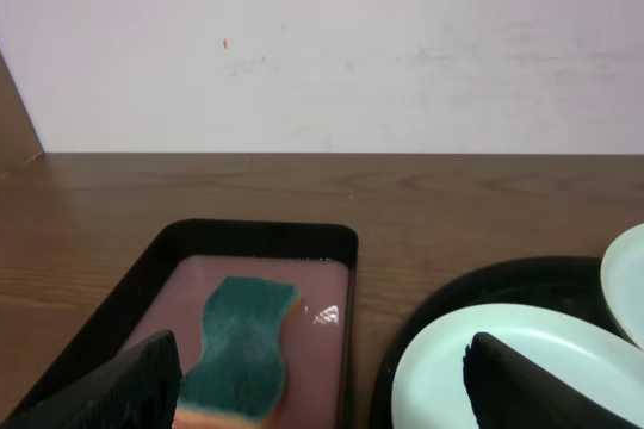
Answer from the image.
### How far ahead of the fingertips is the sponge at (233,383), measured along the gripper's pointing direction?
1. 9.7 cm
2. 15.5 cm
1.

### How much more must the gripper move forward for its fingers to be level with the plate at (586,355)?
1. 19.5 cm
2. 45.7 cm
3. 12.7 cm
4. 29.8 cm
3.

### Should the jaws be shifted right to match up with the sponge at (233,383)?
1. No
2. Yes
1.

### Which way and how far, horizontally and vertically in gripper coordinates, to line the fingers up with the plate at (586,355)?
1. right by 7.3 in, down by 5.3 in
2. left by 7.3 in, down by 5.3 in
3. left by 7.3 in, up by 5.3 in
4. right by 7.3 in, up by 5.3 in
1.

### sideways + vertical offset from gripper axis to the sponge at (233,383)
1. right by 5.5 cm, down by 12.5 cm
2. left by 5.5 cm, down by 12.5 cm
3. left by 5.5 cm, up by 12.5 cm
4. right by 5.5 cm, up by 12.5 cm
2.

